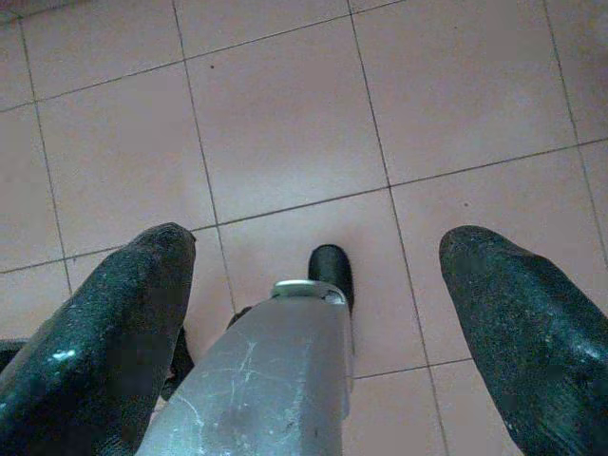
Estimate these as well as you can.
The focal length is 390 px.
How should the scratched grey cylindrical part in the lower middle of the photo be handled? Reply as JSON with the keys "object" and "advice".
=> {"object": "scratched grey cylindrical part", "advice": "Avoid bumping or scraping it, and move slowly when close to it."}
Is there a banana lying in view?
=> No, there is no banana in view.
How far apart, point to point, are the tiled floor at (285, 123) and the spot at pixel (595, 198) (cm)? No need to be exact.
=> Roughly 49 centimeters.
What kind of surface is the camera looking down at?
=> It is looking down at a floor of pinkish square tiles with dark grout lines.
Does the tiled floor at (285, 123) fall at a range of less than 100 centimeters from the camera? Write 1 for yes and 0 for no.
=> 1
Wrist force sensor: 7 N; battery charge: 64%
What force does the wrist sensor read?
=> 7 N
